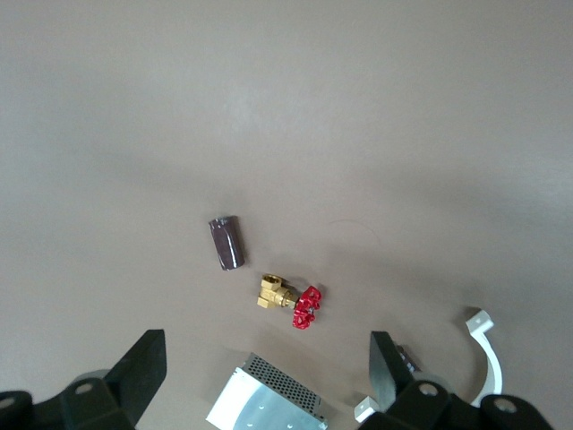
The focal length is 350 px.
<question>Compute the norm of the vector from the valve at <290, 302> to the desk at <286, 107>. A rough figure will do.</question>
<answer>My estimate is 9 inches.</answer>
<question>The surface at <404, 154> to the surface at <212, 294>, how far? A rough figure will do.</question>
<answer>About 11 inches.</answer>
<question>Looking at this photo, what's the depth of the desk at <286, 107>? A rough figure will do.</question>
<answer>Around 15 inches.</answer>
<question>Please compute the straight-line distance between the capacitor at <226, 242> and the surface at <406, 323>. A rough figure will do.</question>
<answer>I'd say 9 inches.</answer>
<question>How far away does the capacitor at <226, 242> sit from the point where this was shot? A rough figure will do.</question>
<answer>The capacitor at <226, 242> sits about 16 inches away.</answer>
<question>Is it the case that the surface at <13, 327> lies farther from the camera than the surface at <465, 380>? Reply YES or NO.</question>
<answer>YES</answer>
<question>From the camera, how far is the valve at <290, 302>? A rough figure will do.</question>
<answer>It's about 16 inches away.</answer>
